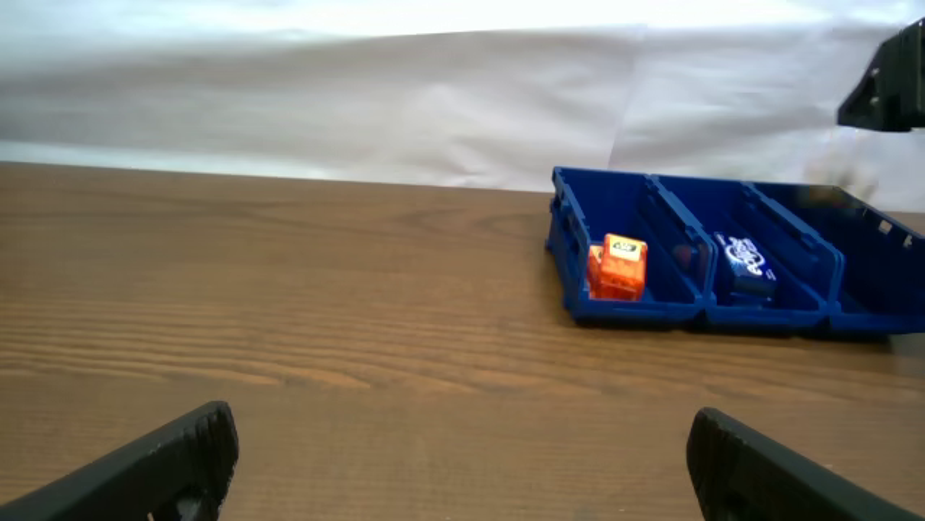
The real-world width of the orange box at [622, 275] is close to 36 mm.
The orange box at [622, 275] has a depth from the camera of 386 mm.
